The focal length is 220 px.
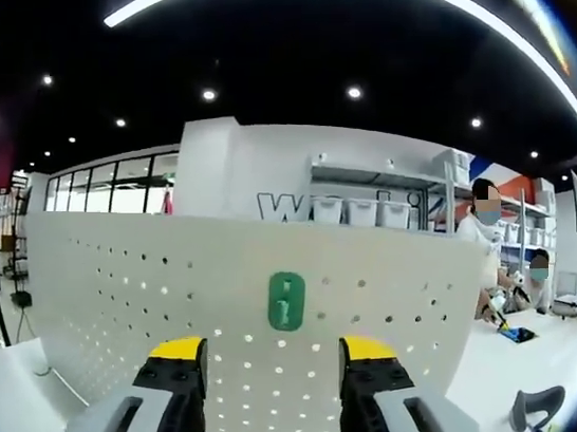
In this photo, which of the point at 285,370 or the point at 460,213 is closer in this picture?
the point at 285,370

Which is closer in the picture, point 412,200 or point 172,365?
point 172,365

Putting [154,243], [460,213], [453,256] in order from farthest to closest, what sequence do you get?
[460,213] > [154,243] > [453,256]

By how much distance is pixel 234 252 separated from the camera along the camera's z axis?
15.7cm

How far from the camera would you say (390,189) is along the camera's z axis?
100.36 inches

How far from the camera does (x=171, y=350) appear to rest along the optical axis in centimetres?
7.3

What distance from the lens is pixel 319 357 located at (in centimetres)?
14.2

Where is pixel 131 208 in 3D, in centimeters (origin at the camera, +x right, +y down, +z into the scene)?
(-281.4, -19.7, 331.8)

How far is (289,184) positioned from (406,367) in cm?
258.7

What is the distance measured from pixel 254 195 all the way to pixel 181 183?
0.927 metres

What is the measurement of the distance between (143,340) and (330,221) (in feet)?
6.407

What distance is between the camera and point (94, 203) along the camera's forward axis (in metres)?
3.435

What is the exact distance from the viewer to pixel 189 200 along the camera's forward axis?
8.105 ft

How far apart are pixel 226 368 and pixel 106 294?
0.154 metres

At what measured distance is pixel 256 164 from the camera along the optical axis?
8.964 feet

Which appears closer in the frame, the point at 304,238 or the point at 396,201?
the point at 304,238

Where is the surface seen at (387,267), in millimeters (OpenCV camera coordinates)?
(70, 35, 144)

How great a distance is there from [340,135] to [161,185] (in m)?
2.893

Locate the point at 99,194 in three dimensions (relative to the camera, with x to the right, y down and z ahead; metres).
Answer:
(-3.924, -0.559, 3.446)

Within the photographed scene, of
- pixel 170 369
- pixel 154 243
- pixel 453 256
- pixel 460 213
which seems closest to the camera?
pixel 170 369

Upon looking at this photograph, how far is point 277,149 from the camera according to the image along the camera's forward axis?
2.738m

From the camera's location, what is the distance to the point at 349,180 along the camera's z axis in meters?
2.410

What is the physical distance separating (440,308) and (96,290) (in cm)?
33.9
